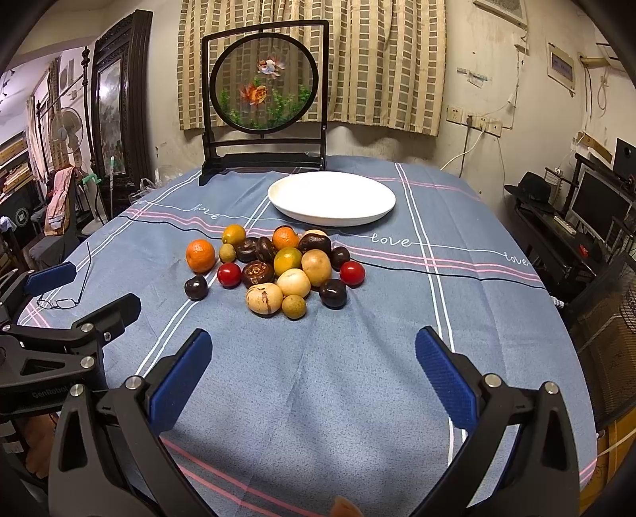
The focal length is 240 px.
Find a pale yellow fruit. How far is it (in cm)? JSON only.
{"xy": [292, 282], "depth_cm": 27.5}
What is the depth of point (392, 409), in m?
0.17
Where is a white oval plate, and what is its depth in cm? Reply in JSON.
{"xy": [321, 198], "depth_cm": 51.7}
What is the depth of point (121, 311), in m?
0.11
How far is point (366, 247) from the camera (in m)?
0.38
